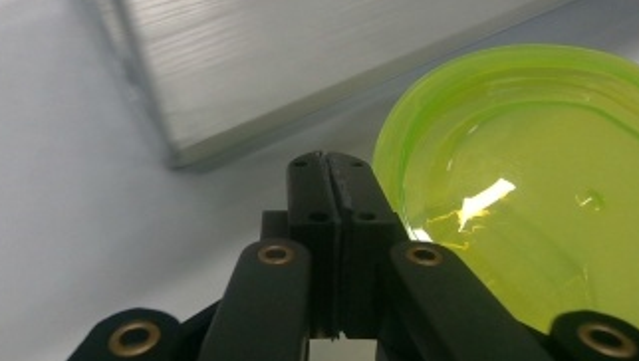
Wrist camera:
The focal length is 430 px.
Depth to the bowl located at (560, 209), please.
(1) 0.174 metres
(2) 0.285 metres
1
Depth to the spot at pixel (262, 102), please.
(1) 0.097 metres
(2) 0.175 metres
2
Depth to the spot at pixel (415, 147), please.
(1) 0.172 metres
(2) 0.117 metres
1
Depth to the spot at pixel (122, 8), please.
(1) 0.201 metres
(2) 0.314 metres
1
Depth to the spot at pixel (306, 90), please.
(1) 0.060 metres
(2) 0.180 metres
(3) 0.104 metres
2
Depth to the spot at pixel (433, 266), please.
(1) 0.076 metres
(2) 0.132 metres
1
